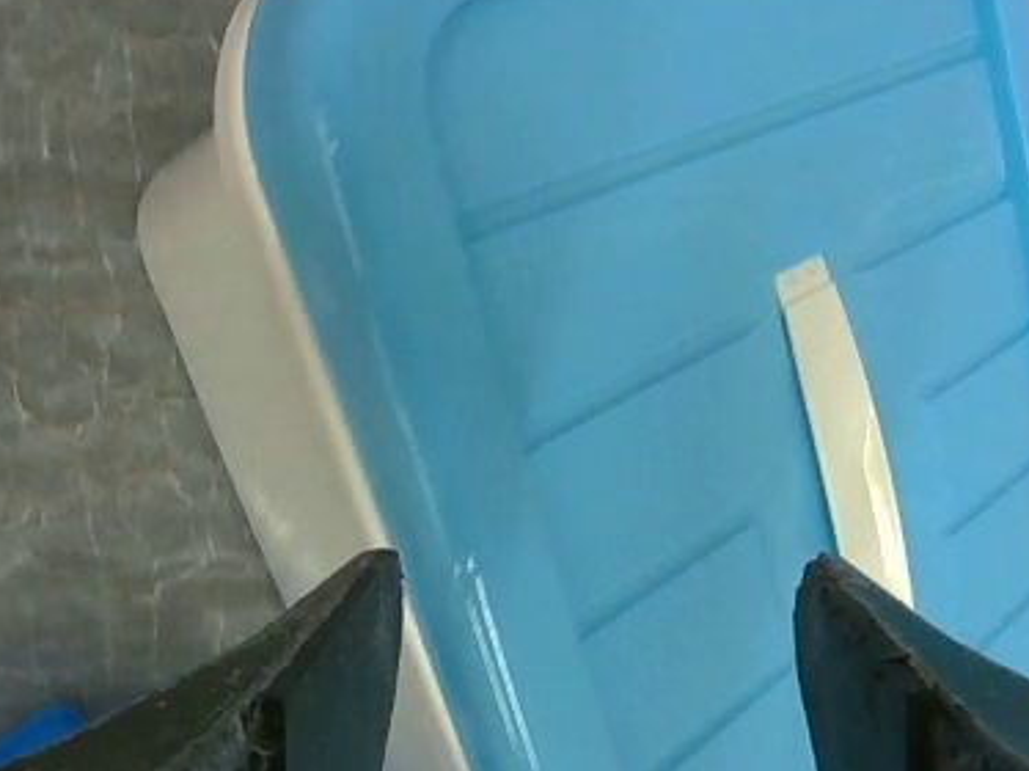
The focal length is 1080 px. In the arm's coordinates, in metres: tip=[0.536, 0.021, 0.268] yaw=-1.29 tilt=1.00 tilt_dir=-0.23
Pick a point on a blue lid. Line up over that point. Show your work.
Blue lid: at (576, 86)
Where the gripper would land: (379, 528)
Offset right in the picture ≈ 0.045 m
Offset up in the picture ≈ 0.088 m
Picture right, in the arm's axes = (cos(yaw), sin(yaw)) = (cos(-1.29), sin(-1.29)) = (0.277, -0.961)
Picture up, in the arm's axes = (-sin(yaw), cos(yaw)) = (0.961, 0.277)
Move = offset right × picture right + offset up × picture up = 0.045 × (0.277, -0.961) + 0.088 × (0.961, 0.277) = (0.097, -0.019) m
Target = tip + move = (0.536, 0.021) + (0.097, -0.019) = (0.633, 0.002) m
Length of the move = √(0.097² + (-0.019)²) = 0.099 m
Lined up already (within 0.02 m)? 0.099 ≥ 0.02, so no
